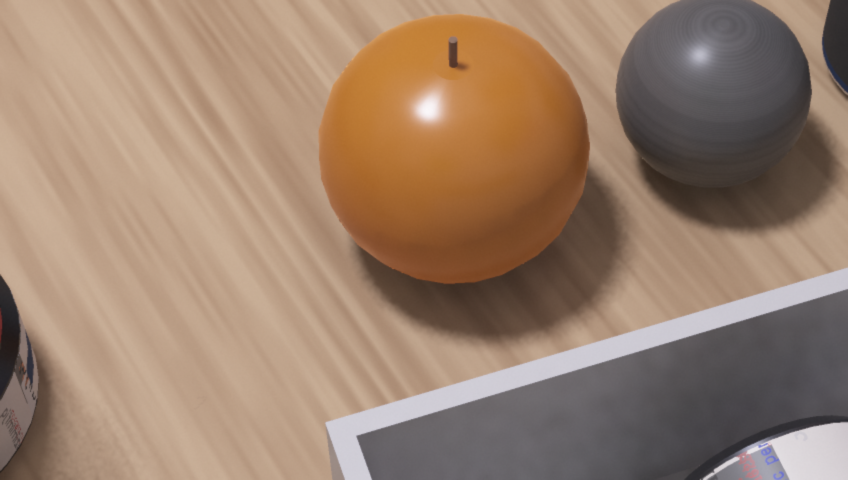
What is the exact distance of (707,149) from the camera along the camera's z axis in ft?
1.695

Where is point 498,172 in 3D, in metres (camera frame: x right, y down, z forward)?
(0.020, -0.019, 0.481)

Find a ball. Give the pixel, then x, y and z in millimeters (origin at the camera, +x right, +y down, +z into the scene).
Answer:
(713, 91), at (84, -43, 509)

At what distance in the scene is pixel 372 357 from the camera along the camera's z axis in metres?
0.519

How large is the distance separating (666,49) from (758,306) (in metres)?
0.109

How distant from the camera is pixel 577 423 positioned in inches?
17.67

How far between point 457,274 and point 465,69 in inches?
2.35

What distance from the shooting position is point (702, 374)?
45.0cm

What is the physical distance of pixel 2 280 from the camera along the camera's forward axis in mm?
499

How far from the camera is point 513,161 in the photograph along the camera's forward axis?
48.2 cm

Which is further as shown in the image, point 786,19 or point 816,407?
point 786,19

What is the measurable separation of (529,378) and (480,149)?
0.080 m

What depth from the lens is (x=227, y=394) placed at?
1.680 ft

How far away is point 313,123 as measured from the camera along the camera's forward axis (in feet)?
1.880

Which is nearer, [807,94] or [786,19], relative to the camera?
[807,94]

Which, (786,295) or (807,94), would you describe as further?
(807,94)

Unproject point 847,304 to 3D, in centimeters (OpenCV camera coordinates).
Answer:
(10.8, 1.6, 44.6)

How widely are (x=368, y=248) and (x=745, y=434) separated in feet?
0.392
